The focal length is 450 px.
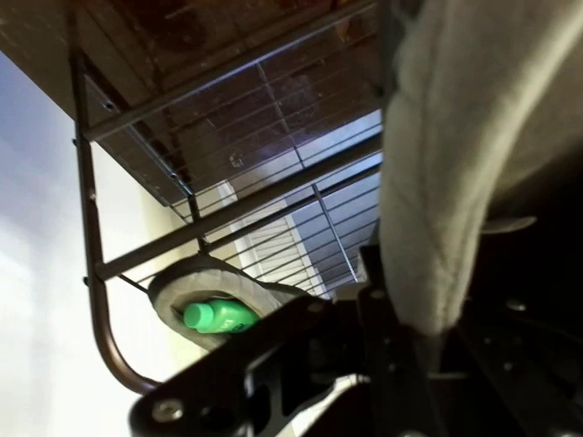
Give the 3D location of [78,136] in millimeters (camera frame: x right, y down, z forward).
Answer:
(-228, -88, 488)

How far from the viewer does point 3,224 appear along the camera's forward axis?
796 mm

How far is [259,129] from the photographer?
74.6 centimetres

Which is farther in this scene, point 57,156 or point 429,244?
point 57,156

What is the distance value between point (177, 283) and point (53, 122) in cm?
90.1

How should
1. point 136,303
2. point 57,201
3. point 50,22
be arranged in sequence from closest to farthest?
point 50,22 < point 57,201 < point 136,303

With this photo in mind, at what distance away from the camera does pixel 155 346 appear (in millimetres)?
1132

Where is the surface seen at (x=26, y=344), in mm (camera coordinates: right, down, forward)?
(-429, 205, 737)

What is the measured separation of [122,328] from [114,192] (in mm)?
362

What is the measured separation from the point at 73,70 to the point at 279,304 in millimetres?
380

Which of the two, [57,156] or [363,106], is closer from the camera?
[363,106]

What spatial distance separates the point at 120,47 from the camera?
22.22 inches

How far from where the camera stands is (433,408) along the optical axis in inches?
2.95

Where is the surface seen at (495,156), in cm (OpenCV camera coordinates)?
(4.3, -1.3, 9.3)

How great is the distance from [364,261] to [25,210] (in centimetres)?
89.1

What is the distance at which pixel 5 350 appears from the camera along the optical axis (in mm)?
694

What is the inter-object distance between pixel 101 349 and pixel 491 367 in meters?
0.330

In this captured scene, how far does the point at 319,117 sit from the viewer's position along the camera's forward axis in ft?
2.518

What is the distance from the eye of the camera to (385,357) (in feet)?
0.302

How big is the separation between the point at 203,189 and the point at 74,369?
1.308 ft

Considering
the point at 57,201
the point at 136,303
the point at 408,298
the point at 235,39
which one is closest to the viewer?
the point at 408,298

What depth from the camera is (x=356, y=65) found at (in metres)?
0.698

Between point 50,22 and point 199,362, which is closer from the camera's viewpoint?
point 199,362
